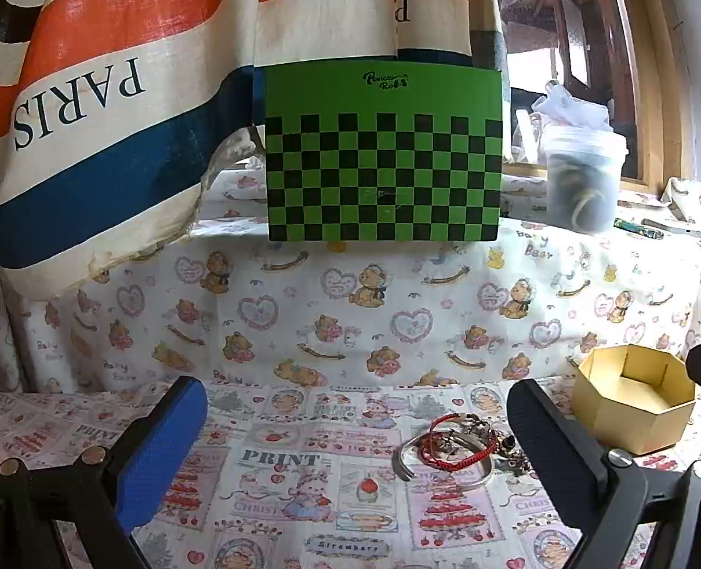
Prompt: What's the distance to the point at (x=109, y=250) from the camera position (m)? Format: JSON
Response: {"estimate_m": 0.255}

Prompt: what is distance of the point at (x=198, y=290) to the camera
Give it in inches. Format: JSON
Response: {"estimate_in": 11.6}

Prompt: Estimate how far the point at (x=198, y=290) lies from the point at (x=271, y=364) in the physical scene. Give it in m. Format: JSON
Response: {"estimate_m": 0.093}

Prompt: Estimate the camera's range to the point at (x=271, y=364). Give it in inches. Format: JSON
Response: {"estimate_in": 12.3}

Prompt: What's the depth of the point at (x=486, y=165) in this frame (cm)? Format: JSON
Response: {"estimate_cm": 23.4}

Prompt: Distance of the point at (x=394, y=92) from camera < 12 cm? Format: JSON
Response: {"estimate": false}

